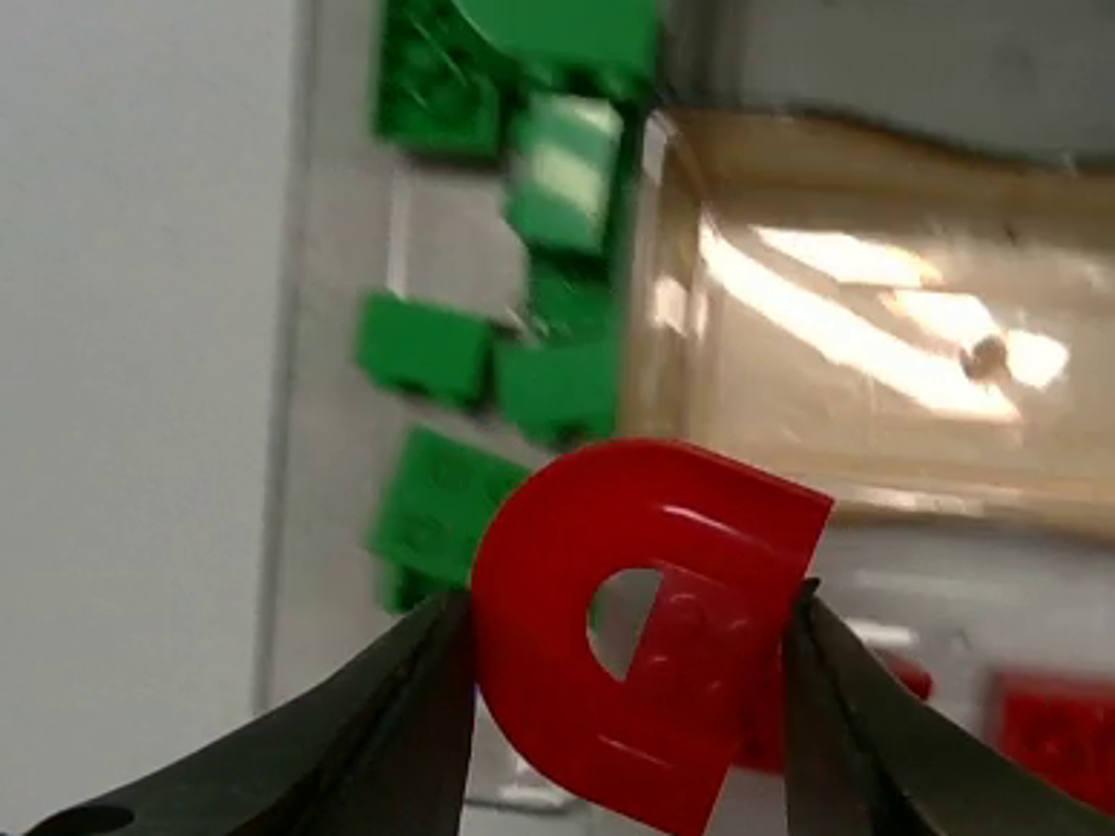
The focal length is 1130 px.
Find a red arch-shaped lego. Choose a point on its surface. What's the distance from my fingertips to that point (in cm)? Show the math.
Where the fingertips would meet: at (631, 619), depth ≈ 14.9 cm
Red arch-shaped lego: at (622, 742), depth ≈ 14.5 cm
Forward = object depth − fingertip depth = 14.5 − 14.9 = -0.4 cm
Right of the fingertips ≈ -0.1 cm
Down from the fingertips ≈ 1.6 cm
Straight-line distance = √(forward² + right² + down²) = √((-0.4)² + (-0.1)² + 1.6²) = 1.7 cm
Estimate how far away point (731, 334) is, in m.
0.291
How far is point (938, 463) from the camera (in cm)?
28.8
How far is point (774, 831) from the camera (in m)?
0.298
